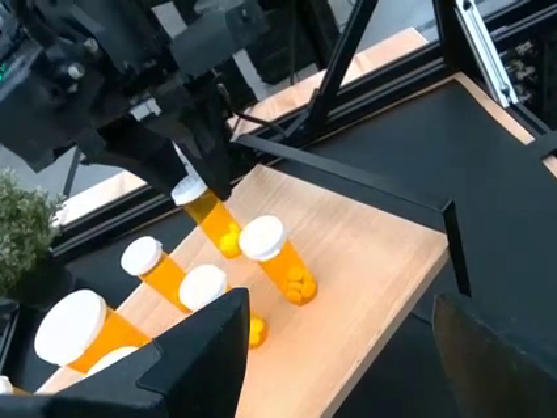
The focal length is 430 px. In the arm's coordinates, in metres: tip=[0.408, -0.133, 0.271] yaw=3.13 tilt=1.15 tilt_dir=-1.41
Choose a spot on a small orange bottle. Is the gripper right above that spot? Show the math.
Small orange bottle: pixel (266, 247)
Where the gripper would land: below the picture
Error right in the picture ~ -0.053 m
Error up in the picture ~ 0.092 m
Picture right, in the arm's axes = (cos(yaw), sin(yaw)) = (cos(3.13), sin(3.13)) = (-1.000, 0.012)
Picture up, in the arm's axes = (-sin(yaw), cos(yaw)) = (-0.012, -1.000)
Move = error right * picture right + error up * picture up = -0.053 * (-1.000, 0.012) + 0.092 * (-0.012, -1.000) = (0.052, -0.093) m
New position = tip + move = (0.408, -0.133) + (0.052, -0.093) = (0.460, -0.226) m
Length of the move = sqrt(0.052**2 + (-0.093)**2) = 0.107 m
Lined up (within 0.02 m)? 0.107 >= 0.02, so no
